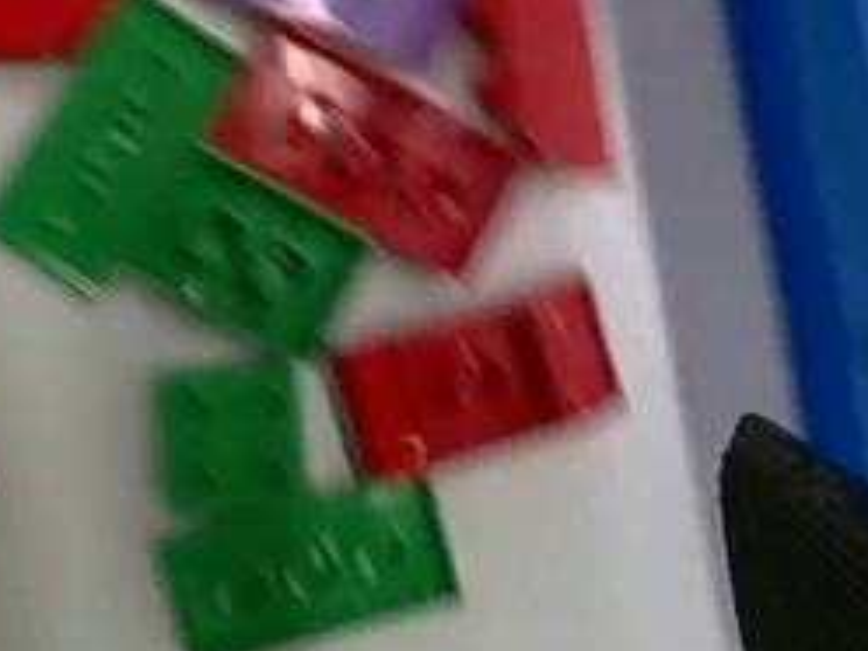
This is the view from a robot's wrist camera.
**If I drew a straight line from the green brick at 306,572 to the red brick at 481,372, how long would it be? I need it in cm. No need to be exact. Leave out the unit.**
6

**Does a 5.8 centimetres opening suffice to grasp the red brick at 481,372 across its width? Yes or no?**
yes

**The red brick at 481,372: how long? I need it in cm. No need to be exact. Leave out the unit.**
6

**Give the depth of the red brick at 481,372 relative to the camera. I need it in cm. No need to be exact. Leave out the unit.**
30

